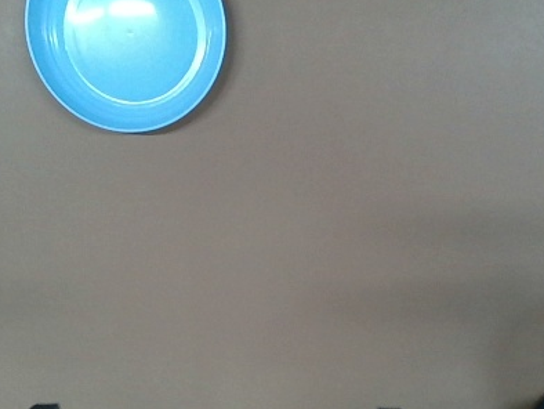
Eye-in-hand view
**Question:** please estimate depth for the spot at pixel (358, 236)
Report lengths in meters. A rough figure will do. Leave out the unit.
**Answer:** 0.60

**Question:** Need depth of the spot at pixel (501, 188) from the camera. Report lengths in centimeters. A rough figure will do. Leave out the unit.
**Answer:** 60

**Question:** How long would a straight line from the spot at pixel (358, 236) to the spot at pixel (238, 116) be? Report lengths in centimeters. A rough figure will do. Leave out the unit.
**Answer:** 19

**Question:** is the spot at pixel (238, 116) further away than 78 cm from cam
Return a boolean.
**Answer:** false

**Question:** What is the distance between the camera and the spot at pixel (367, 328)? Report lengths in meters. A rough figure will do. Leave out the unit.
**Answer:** 0.63

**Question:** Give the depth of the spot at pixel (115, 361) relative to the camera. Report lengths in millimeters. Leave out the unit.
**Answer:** 634

